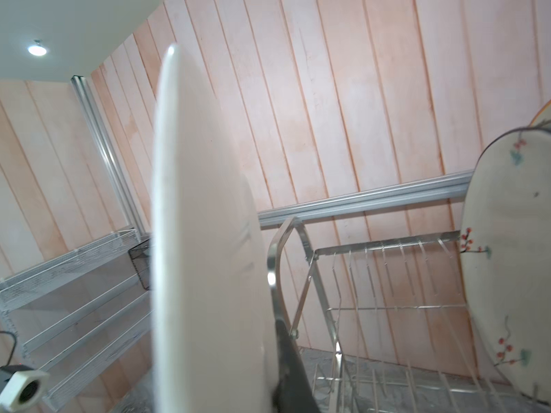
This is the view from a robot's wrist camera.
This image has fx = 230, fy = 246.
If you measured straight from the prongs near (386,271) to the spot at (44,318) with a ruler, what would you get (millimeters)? 879 mm
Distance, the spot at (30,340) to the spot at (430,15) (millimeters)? 1013 mm
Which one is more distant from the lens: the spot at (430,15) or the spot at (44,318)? The spot at (44,318)
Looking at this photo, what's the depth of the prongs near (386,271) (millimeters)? 516 mm
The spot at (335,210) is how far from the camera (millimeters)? 479 mm
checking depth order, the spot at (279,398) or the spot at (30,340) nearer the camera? The spot at (279,398)
